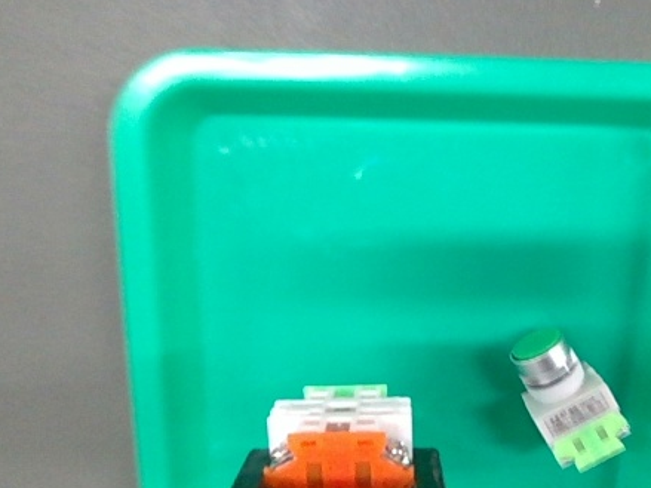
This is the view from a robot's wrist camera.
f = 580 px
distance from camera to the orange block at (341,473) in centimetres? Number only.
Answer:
13.6
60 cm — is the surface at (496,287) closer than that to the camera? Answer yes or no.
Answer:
yes
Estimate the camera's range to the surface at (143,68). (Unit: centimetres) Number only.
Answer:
24.4
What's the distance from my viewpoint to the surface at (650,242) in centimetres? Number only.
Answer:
25.7
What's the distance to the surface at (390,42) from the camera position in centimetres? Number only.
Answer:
25.6
